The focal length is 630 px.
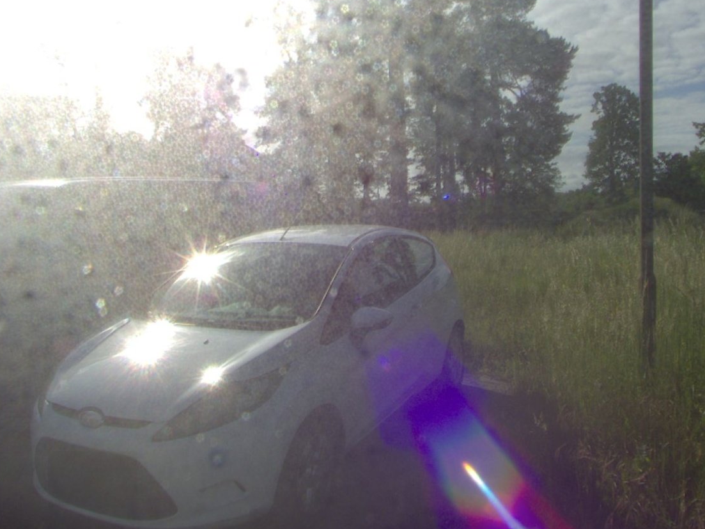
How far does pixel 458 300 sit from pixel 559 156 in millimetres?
44215

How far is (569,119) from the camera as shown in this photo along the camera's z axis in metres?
44.7

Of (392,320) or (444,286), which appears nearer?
(392,320)

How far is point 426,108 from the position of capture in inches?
1977

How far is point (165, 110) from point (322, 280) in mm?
65092

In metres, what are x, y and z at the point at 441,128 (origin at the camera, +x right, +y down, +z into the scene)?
(8.08, -11.86, 56.99)

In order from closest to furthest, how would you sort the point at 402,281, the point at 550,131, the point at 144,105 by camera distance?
the point at 402,281, the point at 550,131, the point at 144,105

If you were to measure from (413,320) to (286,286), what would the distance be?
4.10 ft

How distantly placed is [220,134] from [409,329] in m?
57.2

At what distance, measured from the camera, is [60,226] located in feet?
19.5

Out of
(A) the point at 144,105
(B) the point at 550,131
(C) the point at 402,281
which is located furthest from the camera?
(A) the point at 144,105

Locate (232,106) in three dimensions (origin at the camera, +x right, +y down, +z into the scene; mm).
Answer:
(-11775, -14886, 60216)

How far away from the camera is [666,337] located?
4.10m

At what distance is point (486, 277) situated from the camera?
11336 mm

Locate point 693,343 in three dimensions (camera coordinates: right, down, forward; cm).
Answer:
(207, 46, 400)

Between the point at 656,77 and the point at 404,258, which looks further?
the point at 404,258

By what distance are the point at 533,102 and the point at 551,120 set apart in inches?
78.2

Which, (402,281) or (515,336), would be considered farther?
(515,336)

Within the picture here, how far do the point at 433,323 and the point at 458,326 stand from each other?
2.50ft

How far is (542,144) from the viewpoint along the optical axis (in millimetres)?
44137

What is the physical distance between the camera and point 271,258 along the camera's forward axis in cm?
524

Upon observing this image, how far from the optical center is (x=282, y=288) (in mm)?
5252

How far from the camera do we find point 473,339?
21.7 feet
